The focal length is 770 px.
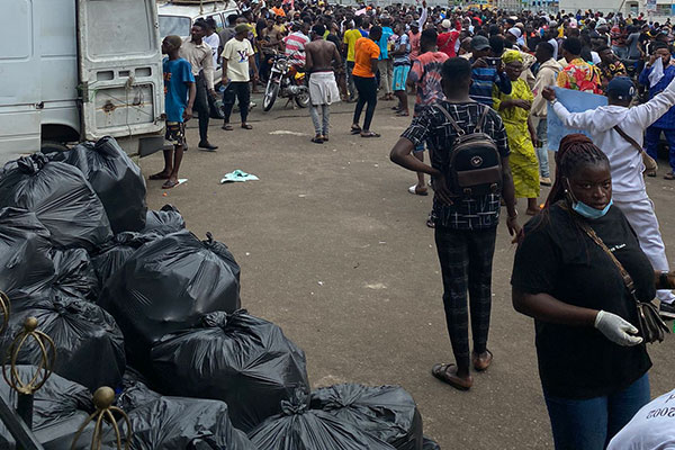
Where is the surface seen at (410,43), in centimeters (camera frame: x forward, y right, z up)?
(1399, 133, 332)

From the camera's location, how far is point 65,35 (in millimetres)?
6828

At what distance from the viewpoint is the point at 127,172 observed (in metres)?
4.85

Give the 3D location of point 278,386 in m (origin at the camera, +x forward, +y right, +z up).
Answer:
(2.88, -0.22, -0.61)

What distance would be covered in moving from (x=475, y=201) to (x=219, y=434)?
2.16 metres

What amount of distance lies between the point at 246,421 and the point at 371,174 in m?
6.19

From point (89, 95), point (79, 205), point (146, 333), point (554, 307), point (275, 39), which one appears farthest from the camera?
point (275, 39)

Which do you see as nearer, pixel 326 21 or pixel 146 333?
pixel 146 333

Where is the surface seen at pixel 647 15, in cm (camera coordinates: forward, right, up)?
(3122, 1264, 856)

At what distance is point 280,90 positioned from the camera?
1354 centimetres

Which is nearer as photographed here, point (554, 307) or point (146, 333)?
point (554, 307)

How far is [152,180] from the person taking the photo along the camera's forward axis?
8.45 meters

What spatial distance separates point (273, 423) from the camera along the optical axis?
2535 mm

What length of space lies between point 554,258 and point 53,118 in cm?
552

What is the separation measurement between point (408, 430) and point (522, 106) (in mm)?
4706

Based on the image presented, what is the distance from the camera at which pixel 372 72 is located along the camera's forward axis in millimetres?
10719

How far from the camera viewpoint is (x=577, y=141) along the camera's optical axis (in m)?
2.81

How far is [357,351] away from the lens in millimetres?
4520

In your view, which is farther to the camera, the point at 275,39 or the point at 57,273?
the point at 275,39

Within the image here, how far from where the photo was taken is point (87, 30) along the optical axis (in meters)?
6.84

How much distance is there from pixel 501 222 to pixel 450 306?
3.34 m

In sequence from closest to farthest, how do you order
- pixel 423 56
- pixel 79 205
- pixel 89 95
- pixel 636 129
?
1. pixel 79 205
2. pixel 636 129
3. pixel 89 95
4. pixel 423 56

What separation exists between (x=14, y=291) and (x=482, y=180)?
2.27 m
